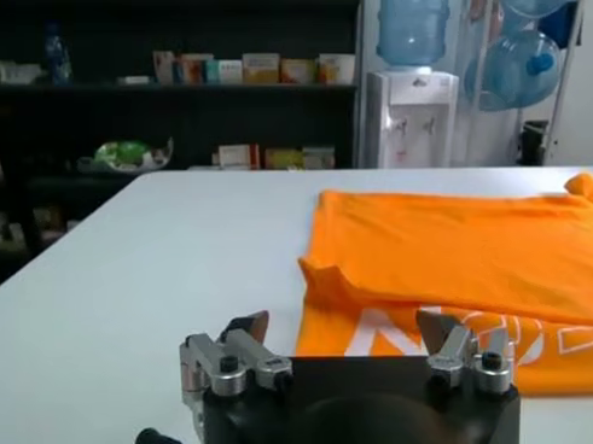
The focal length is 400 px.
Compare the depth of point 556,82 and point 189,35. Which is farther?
Point 189,35
